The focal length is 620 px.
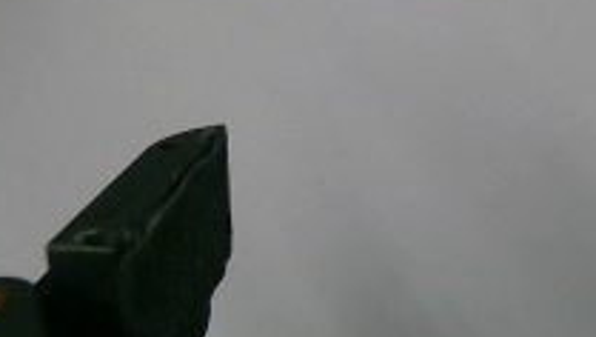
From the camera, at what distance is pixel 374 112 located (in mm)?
204

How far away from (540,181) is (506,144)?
0.054 feet

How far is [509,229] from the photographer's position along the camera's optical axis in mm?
170

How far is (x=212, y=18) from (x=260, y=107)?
0.179 feet

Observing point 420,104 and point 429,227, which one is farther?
point 420,104

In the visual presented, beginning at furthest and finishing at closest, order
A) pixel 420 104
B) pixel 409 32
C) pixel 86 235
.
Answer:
pixel 409 32, pixel 420 104, pixel 86 235

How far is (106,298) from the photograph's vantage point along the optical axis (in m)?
0.070

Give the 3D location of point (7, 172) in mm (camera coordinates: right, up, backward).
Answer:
(-96, -1, -222)

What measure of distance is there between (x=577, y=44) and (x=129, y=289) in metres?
0.185

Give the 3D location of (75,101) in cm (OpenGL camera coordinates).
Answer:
(-8.0, 2.5, -23.6)

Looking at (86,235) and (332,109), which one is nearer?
(86,235)

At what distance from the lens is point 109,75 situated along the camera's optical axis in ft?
0.788

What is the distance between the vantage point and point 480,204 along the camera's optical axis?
0.177 m

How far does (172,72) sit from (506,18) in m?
0.125

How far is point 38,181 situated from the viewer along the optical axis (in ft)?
0.714

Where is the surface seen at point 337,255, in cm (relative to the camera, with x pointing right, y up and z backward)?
(1.2, -2.4, -17.8)

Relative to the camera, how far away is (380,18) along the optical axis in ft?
0.754

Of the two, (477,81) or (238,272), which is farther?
(477,81)

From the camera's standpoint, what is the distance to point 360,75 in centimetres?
21.5

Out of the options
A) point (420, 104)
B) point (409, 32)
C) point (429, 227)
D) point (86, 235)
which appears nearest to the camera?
point (86, 235)

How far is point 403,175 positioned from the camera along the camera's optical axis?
0.188 m

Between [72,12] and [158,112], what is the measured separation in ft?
0.252

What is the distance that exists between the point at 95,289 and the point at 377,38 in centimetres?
17.2
